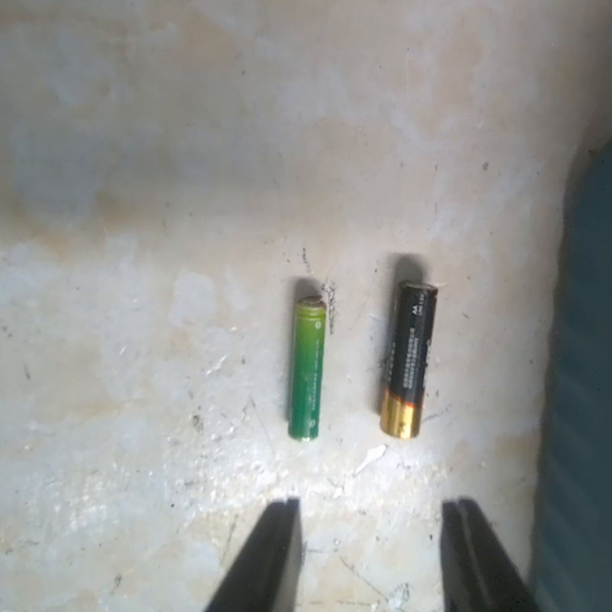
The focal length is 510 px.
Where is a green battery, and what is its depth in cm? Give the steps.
Position in the image: (308, 349)
Opposite edges: (304, 440), (311, 296)
Size in the image = √((311 − 304)² + (440 − 296)²) = 144 px
Real size ≈ 4.5 cm
Depth = focal length × real size / size in the image = 510 × 4.5 / 144 = 15.9 cm
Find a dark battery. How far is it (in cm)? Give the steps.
Position in the image: (414, 307)
Opposite edges: (397, 437), (418, 282)
Size in the image = √((418 − 397)² + (437 − 282)²) = 156 px
Real size ≈ 4.9 cm
Depth = focal length × real size / size in the image = 510 × 4.9 / 156 = 16.0 cm
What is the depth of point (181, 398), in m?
0.165
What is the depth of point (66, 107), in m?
0.148
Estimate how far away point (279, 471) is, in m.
0.175
